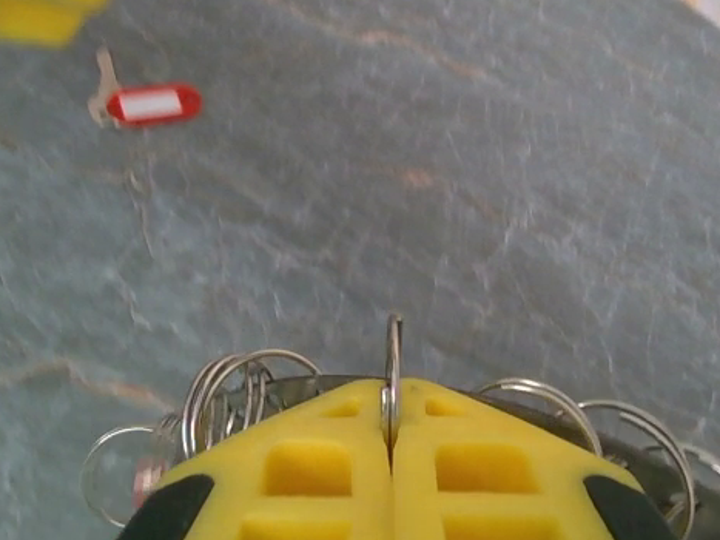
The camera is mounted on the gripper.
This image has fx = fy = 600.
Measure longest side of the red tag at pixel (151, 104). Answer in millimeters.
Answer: 49
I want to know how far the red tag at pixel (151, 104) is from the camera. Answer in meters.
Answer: 0.324
